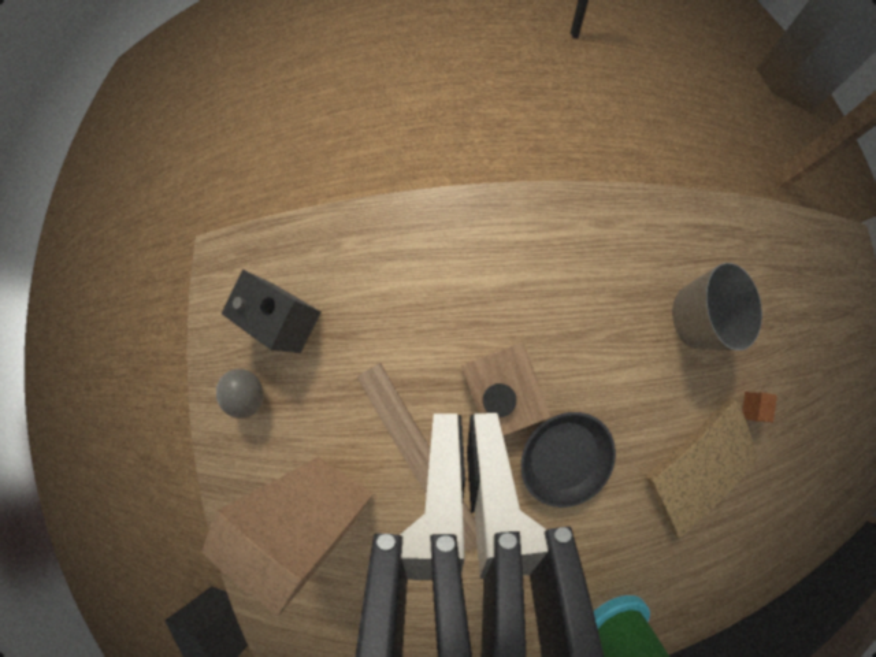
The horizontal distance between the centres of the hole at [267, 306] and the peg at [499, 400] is 23.6 cm.
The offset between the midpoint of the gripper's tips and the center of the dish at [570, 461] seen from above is 12.4 cm.
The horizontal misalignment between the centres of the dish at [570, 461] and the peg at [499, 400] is 9.8 cm.
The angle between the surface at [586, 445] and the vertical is 90 degrees.
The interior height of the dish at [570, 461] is 1.7 cm.
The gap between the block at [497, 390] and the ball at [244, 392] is 21.9 cm.
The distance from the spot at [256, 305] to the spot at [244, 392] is 9.2 cm.
